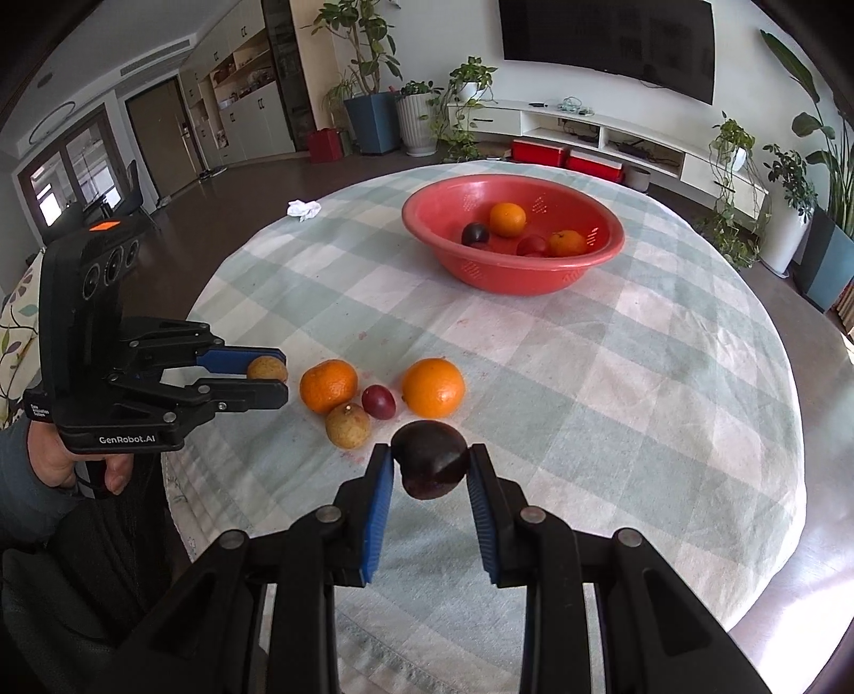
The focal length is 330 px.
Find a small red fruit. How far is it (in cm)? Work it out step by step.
Position in the image: (379, 400)
Edge pixels: (373, 384), (383, 420)
Span in pixels = √((383 − 373)² + (420 − 384)²) = 37 px
Real span ≈ 2.2 cm
Depth = focal length × real span / span in pixels = 330 × 2.2 / 37 = 19.6 cm
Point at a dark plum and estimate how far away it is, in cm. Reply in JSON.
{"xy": [430, 457], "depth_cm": 11.0}
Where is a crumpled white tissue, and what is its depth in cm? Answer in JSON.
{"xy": [303, 209], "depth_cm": 39.6}
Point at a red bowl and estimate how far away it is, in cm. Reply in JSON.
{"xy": [586, 261], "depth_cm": 19.5}
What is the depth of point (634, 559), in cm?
5.5
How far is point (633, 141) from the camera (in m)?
1.342
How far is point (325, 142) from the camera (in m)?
2.223
